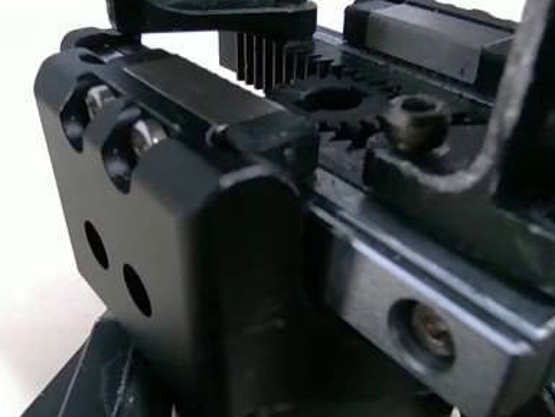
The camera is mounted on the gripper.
- How far back from the lens is point x=281, y=215, in centimeters?
- ~5.3 cm
- how far away is point x=375, y=49 from the camera in this shot
(Unit: centimeters)
- ~7.9 cm
- How far is point x=449, y=87 from me, looking through this camera, in centimeters?
- ~7.1 cm
- Calculate the distance from point x=52, y=91 to point x=375, y=49. (Unit: centimeters)
- ~4.2 cm
- Point x=237, y=15 and point x=281, y=215: distance, in centimeters?
- ~3.5 cm
- Quick one: depth of point x=206, y=75, in centimeters?
- ~6.7 cm
- How far back from the lens is point x=237, y=15, in centimeters?
- ~7.6 cm
- Depth reading at point x=438, y=56, in centimeters?
- ~7.3 cm
